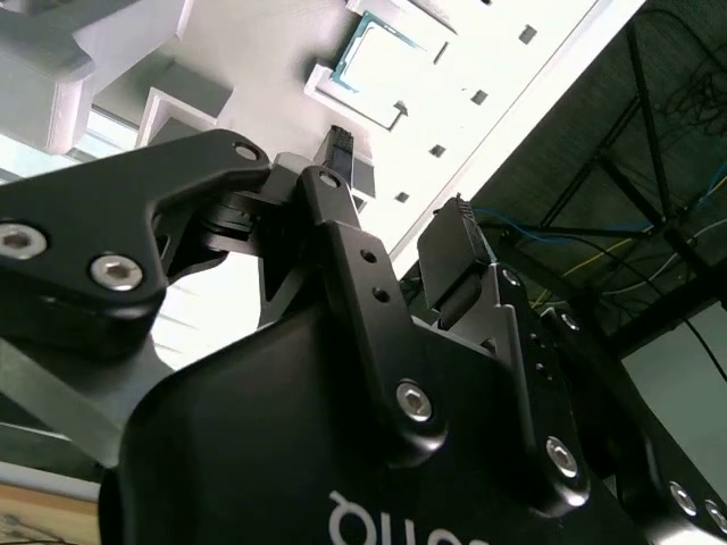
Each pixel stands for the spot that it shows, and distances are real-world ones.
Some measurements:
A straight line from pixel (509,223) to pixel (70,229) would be 132.9 cm long.
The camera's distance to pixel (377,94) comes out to 24.3 cm.
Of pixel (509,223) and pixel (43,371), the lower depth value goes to pixel (43,371).
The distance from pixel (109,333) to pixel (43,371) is 1.0 cm.
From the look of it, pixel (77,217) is 7.1 cm from the camera.
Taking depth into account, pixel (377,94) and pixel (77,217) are 20.1 cm apart.
